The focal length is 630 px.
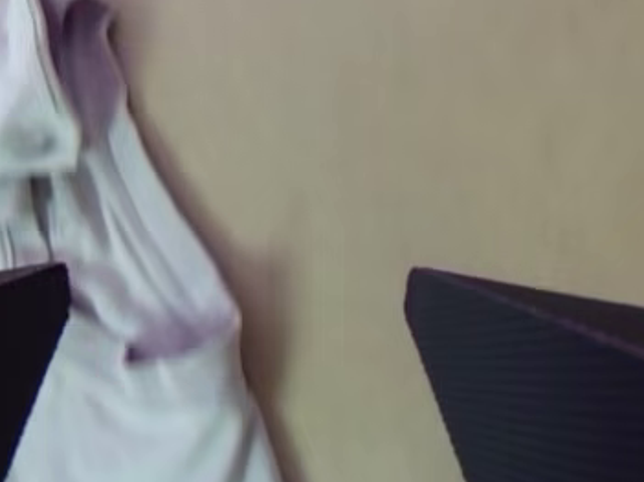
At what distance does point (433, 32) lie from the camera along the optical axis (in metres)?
0.236

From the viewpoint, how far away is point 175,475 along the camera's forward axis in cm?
25.4

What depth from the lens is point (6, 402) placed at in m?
0.084

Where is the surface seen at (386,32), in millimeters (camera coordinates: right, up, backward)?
(27, 82, -241)

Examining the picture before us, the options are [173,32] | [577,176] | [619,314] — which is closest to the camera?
[619,314]

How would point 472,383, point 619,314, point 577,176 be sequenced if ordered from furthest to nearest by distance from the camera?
point 577,176 > point 472,383 > point 619,314

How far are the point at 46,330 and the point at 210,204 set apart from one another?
0.526 ft

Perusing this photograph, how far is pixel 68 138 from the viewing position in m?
0.270

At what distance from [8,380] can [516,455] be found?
7.4 centimetres

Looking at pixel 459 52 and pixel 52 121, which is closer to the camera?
pixel 459 52

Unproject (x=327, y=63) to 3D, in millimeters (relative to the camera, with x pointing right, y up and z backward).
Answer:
(3, 71, -245)

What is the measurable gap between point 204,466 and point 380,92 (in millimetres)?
169

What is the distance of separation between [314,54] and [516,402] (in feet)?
0.635

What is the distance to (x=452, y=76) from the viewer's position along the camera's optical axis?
23.5cm

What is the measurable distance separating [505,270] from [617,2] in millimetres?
115

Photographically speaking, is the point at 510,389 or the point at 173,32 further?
the point at 173,32

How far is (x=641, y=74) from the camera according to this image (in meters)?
0.218

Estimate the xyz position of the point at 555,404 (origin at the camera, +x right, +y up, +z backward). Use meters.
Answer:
(0.029, -0.021, -0.074)

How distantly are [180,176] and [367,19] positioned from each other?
101 mm

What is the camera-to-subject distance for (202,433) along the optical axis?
9.93 inches

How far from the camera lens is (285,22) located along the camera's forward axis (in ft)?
0.819

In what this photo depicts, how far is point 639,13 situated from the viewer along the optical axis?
218 mm

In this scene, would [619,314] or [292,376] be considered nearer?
[619,314]
